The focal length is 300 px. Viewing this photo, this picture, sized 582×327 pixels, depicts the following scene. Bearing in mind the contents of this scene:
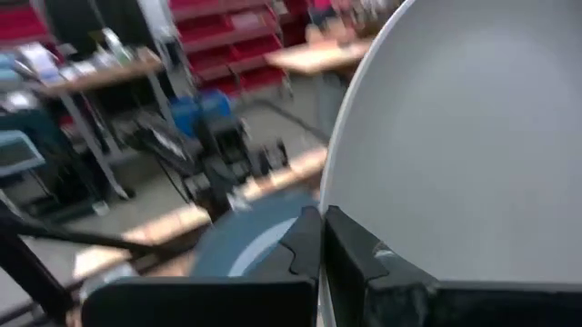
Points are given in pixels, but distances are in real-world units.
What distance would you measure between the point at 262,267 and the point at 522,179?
0.145 meters

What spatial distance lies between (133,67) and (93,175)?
92.0 centimetres

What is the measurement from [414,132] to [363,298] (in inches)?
3.56

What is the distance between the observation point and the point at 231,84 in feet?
11.244

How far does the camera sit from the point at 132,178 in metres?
2.584

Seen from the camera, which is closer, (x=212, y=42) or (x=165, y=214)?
(x=165, y=214)

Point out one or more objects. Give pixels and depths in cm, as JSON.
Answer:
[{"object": "blue plate", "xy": [242, 250], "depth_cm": 36.5}, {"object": "grey plate", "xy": [464, 163], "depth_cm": 13.8}]

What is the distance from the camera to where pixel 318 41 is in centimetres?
269.6

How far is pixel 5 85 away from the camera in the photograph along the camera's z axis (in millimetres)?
1741

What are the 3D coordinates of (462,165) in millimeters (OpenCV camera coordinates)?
(80, 0, 138)

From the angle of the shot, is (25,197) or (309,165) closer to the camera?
(309,165)

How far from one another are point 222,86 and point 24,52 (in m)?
1.822

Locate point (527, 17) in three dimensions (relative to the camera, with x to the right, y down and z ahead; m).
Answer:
(0.106, -0.067, 0.132)

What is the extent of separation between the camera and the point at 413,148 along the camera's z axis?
0.132m

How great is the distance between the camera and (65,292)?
0.587m

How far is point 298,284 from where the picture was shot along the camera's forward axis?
3.5 cm

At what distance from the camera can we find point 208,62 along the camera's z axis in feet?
10.675

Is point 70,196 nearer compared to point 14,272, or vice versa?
point 14,272
